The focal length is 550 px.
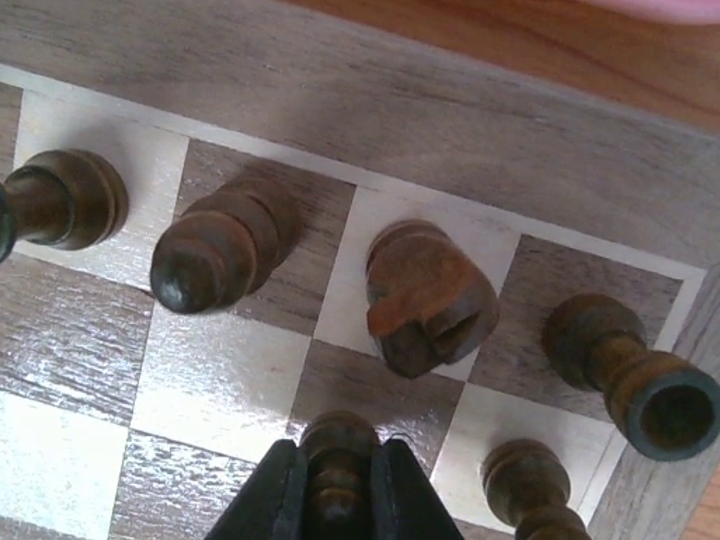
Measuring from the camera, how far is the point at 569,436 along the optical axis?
0.355 feet

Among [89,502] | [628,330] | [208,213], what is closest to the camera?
[208,213]

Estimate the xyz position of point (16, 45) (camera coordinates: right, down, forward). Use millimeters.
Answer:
(-60, -39, 93)

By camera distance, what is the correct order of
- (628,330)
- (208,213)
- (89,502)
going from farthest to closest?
(89,502) > (628,330) > (208,213)

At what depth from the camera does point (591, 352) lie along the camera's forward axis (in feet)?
0.294

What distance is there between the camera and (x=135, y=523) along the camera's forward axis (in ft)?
0.373

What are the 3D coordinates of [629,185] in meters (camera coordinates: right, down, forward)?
(0.047, -0.015, 0.097)

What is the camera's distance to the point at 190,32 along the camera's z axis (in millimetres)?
92

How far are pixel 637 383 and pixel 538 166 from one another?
4.0 cm

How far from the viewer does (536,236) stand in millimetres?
99

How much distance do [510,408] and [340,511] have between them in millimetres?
44

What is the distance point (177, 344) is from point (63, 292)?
2.4 centimetres

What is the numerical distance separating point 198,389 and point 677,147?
97 millimetres

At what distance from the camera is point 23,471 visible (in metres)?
0.111

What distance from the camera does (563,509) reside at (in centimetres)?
9.1

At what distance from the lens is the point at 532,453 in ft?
0.344

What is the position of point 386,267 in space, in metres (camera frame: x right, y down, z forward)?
(0.004, 0.000, 0.080)

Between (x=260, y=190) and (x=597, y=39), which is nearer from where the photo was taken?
(x=260, y=190)

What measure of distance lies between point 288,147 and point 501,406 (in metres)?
0.063

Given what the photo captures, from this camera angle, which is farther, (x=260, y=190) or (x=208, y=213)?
(x=260, y=190)

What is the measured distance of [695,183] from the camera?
0.097m

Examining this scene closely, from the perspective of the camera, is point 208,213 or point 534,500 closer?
point 208,213

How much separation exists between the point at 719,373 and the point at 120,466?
11.9 centimetres
